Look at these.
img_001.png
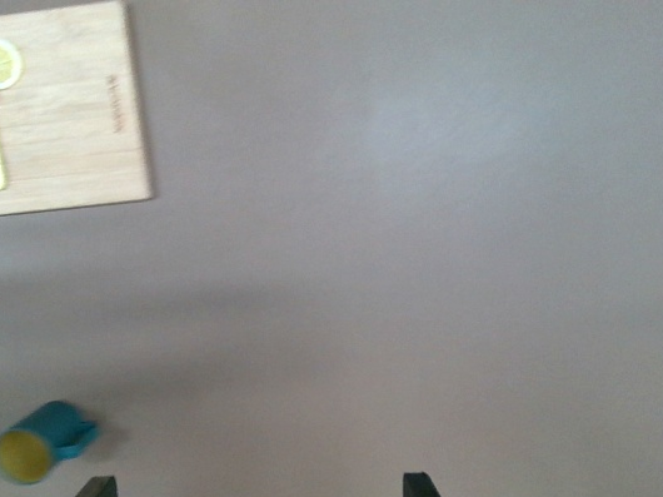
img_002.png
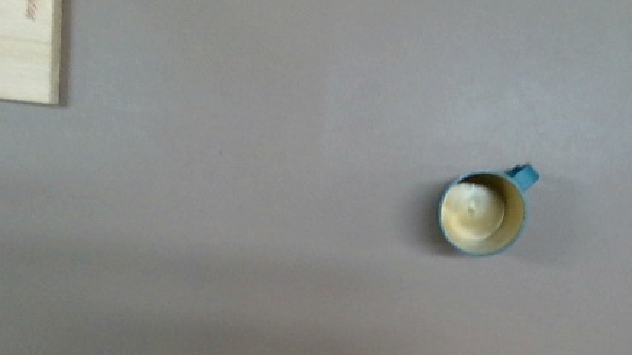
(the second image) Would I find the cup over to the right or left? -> Right
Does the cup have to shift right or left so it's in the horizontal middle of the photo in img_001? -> Right
